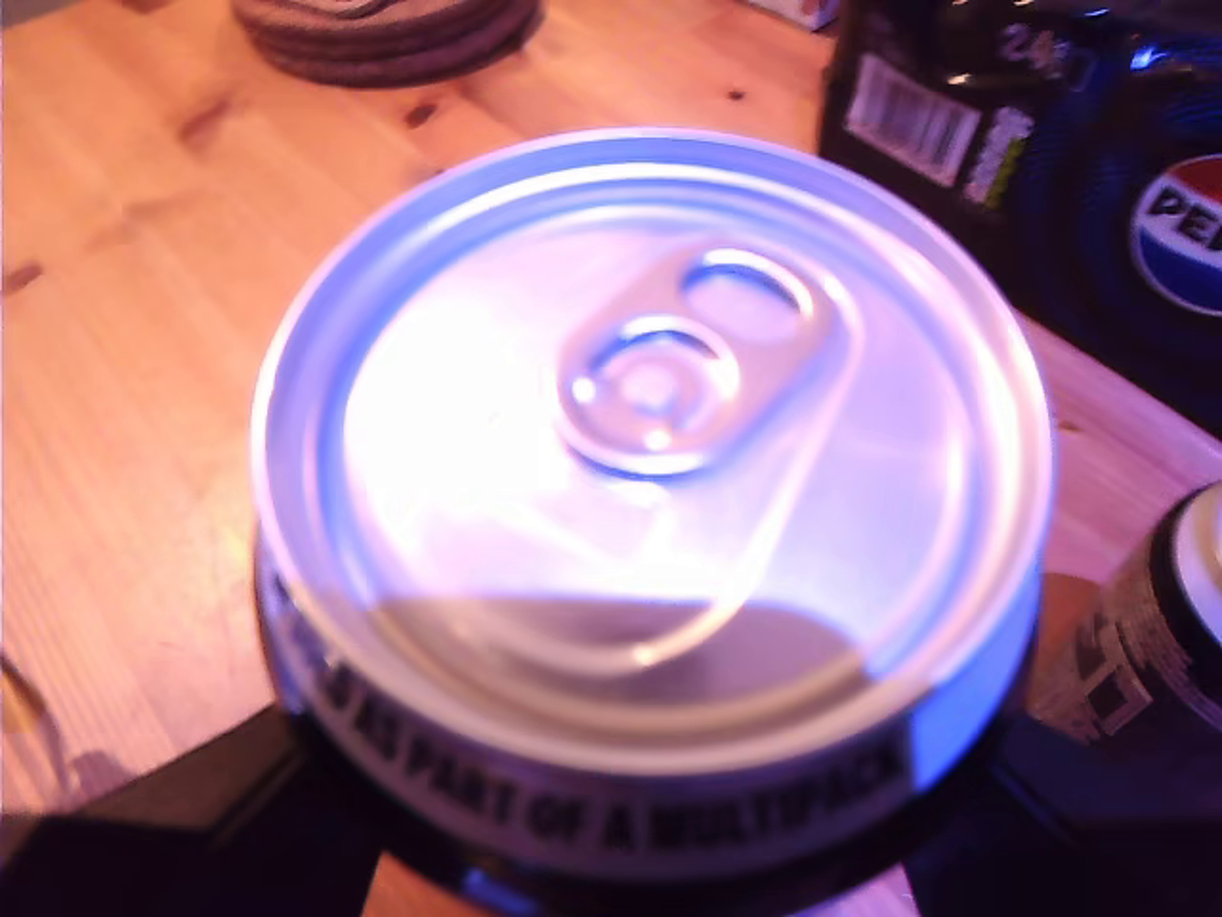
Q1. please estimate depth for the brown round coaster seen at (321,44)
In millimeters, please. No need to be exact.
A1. 496 millimetres

